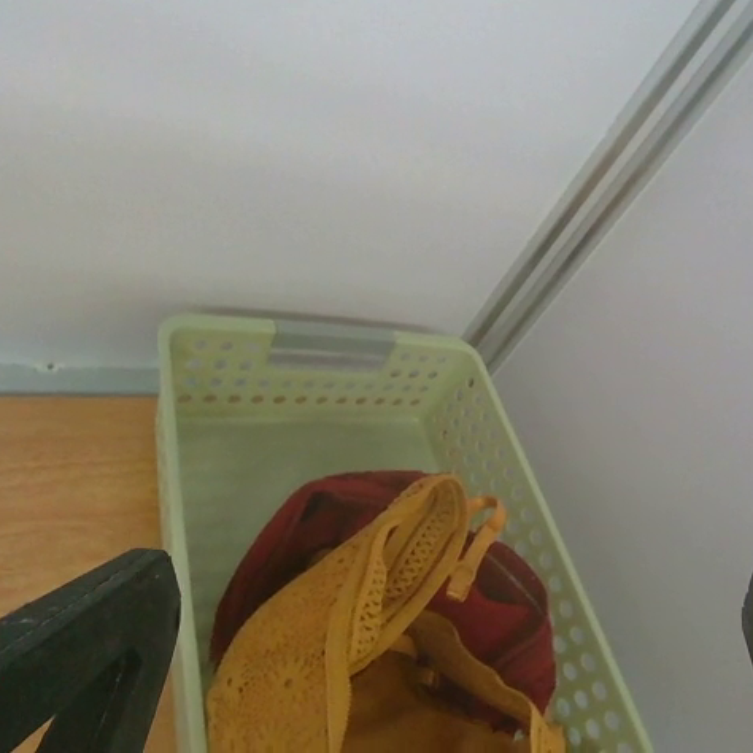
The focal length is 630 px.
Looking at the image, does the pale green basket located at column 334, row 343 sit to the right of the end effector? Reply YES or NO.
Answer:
NO
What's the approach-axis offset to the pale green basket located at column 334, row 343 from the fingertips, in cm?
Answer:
28.8 centimetres
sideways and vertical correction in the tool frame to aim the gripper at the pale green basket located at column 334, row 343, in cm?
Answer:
8.1 centimetres to the left, then 8.6 centimetres down
